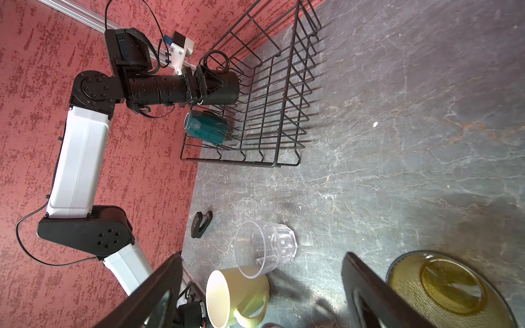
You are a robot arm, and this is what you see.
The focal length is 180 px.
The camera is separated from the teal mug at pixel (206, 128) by 53.5 cm.
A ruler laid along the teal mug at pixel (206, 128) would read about 12.5 cm.
